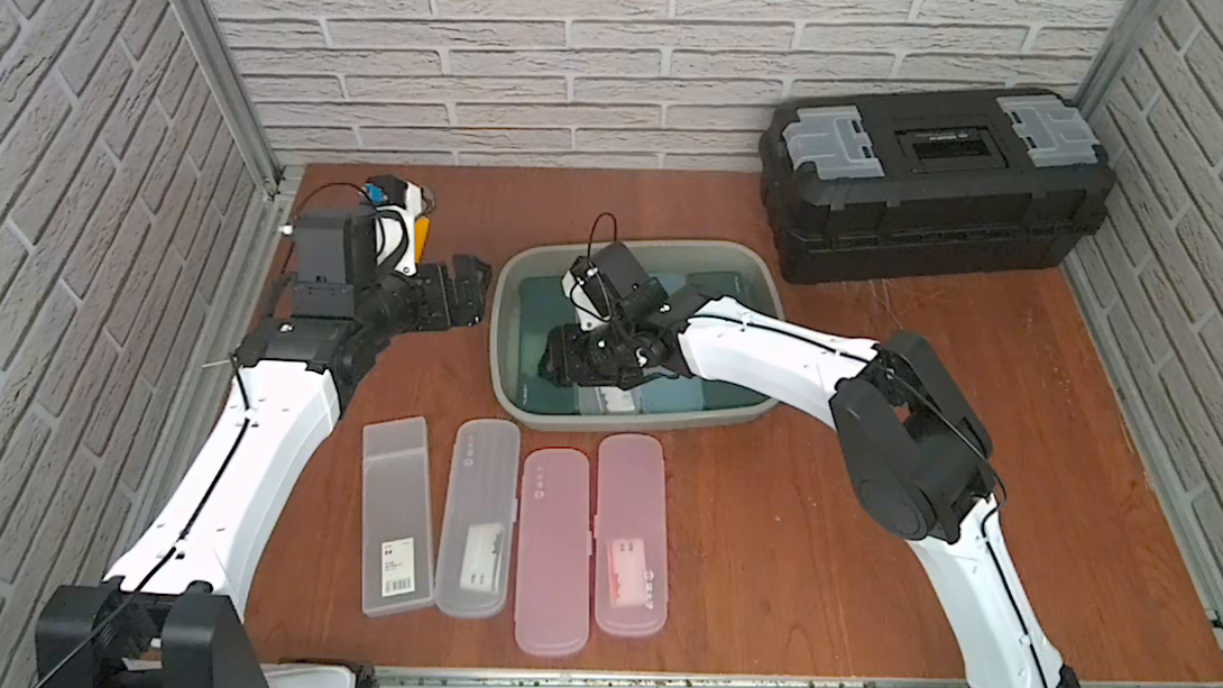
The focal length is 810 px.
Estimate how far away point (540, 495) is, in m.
0.899
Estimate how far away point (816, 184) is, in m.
0.988
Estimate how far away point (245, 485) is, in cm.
48.1
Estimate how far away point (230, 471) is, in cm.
49.0
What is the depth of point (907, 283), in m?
1.115
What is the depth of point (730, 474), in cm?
94.0
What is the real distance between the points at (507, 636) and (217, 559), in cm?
45.1
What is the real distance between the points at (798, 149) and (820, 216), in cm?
9.7
